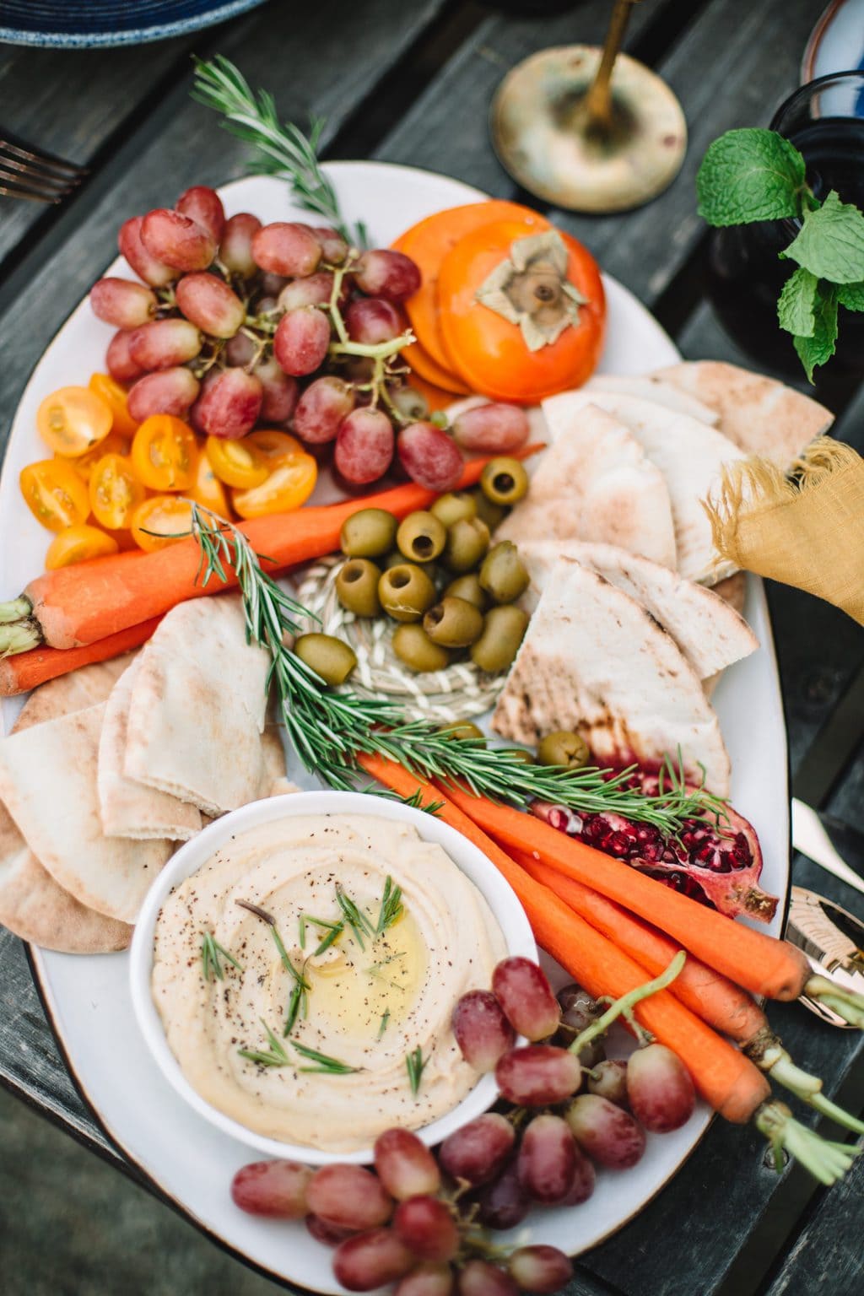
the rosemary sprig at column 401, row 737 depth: 18.9 inches
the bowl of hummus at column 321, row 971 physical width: 4.6 inches
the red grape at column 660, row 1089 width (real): 0.8 inches
